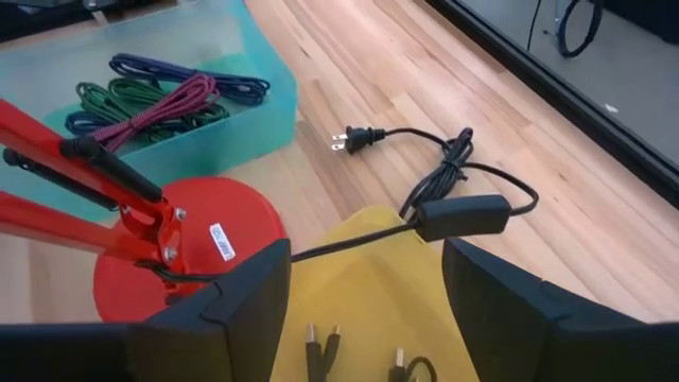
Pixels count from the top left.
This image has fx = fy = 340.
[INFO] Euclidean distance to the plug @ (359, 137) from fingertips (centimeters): 23
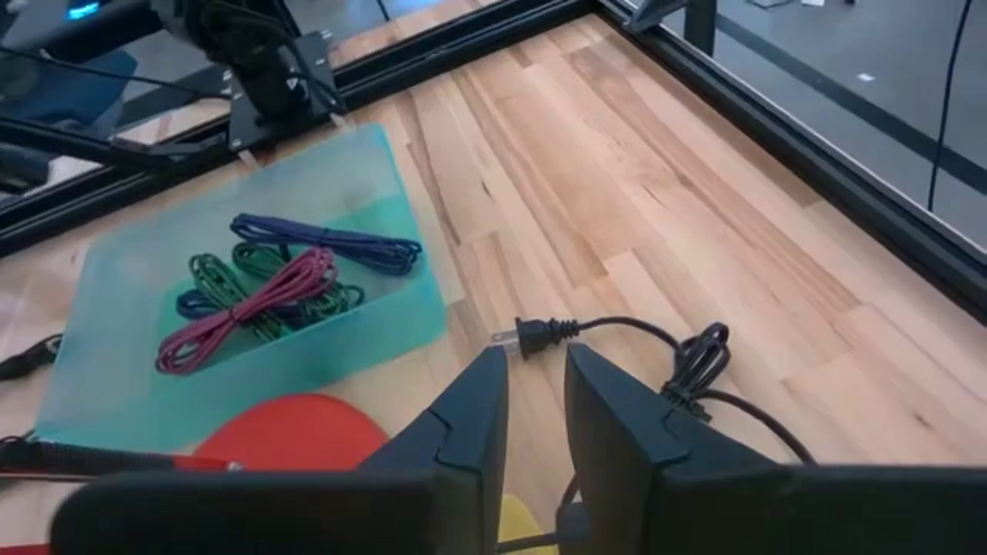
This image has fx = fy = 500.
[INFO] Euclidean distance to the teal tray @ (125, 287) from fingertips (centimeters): 42
